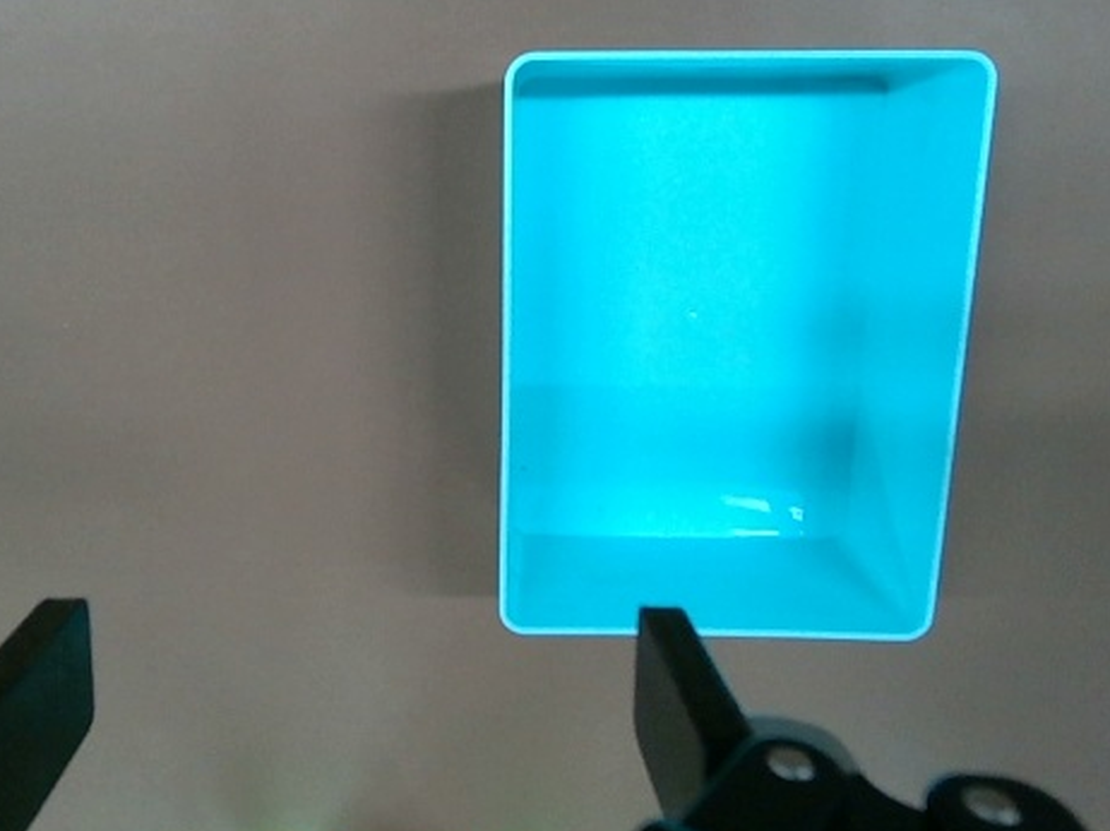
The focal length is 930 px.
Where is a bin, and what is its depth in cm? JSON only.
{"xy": [741, 594], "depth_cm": 52.9}
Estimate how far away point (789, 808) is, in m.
0.097
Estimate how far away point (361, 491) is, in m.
0.589
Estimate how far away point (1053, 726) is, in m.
0.598
